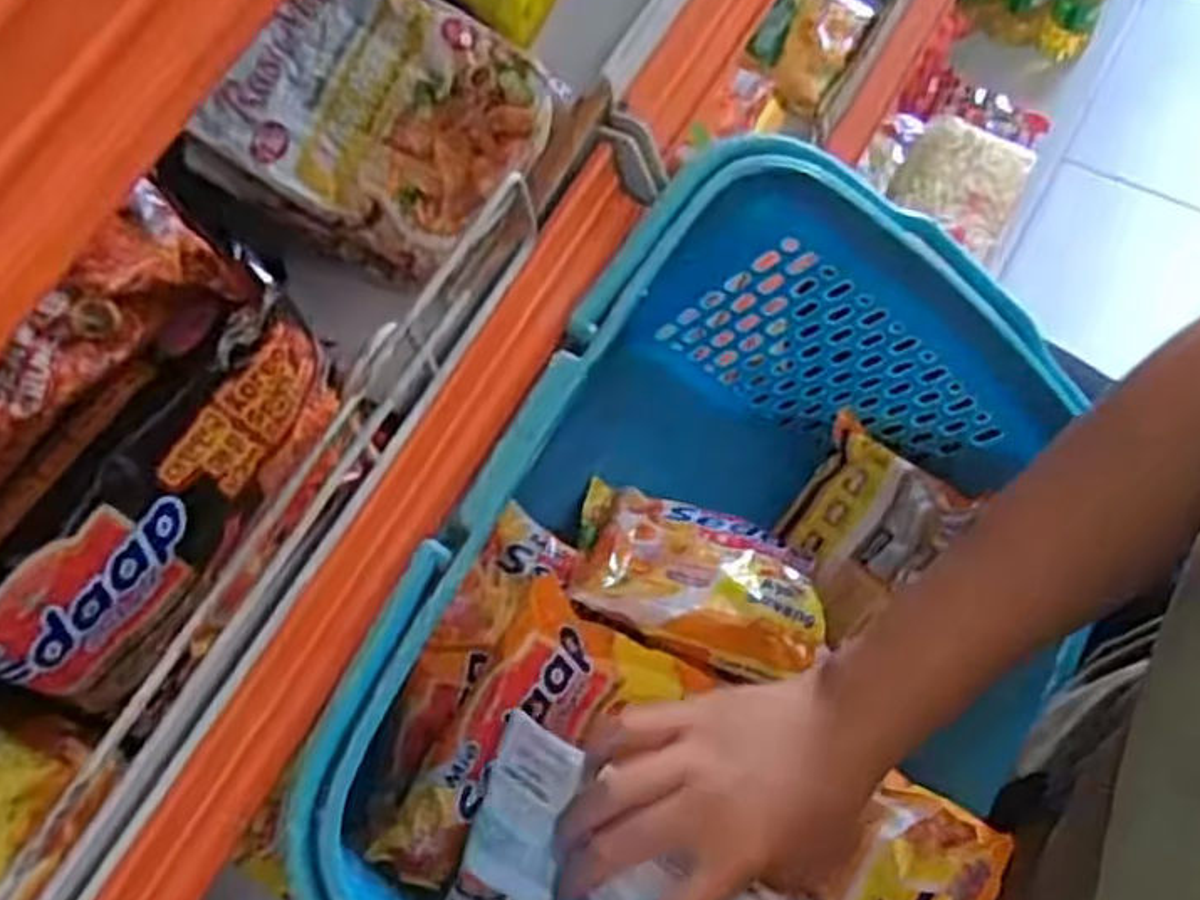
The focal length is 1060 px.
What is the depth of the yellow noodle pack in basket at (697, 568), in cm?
56.1
